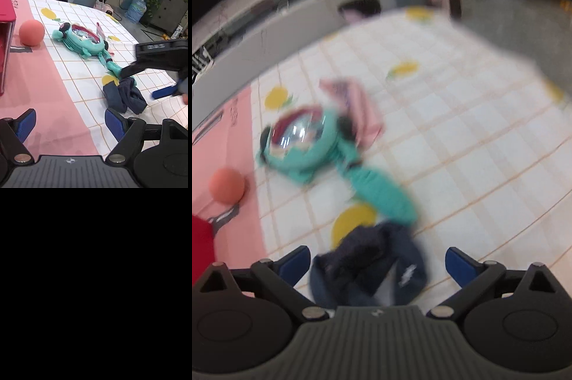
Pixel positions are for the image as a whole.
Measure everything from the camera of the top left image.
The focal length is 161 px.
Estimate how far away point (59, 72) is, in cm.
29.3
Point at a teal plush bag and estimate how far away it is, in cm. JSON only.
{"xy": [82, 41], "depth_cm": 34.3}
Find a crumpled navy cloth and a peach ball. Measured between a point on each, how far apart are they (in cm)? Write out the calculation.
Crumpled navy cloth: pixel (123, 96), depth ~ 26.3 cm
Peach ball: pixel (31, 33), depth ~ 29.3 cm
Difference in the image plane ~ 20.1 cm
Depth difference = 29.3 - 26.3 = 3.0 cm
Distance = sqrt(difference in the image plane**2 + depth difference**2) = sqrt(20.1**2 + 3.0**2) = 20.3 cm
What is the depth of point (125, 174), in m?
0.050
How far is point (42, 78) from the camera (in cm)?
26.6
